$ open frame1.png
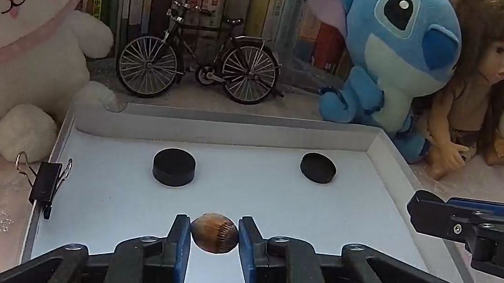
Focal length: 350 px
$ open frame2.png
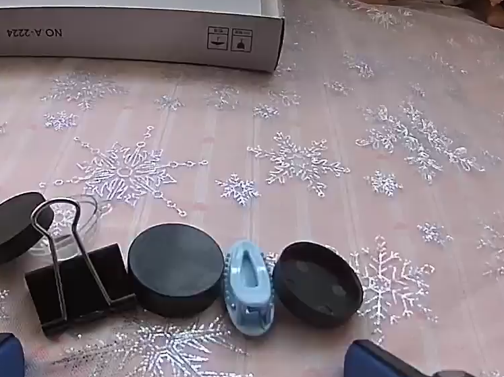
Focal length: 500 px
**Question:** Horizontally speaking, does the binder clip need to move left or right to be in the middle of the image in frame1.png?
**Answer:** Right

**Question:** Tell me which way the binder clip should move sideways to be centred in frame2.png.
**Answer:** Right

